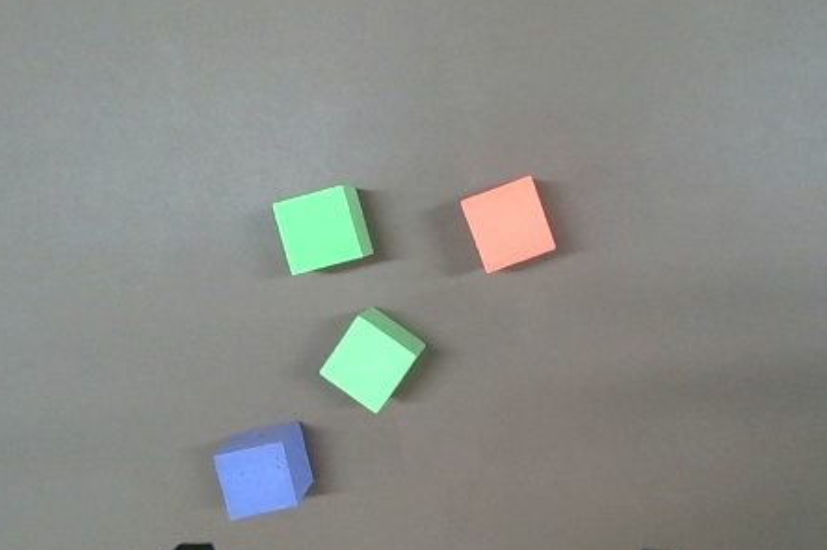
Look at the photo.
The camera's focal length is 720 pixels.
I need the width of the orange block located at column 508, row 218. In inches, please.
2.3 in

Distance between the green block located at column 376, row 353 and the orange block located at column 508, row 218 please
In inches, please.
6.1 in

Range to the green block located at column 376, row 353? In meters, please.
0.597 m

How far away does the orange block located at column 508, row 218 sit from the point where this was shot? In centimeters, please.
58.0 cm

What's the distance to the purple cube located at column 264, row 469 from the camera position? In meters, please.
0.615 m

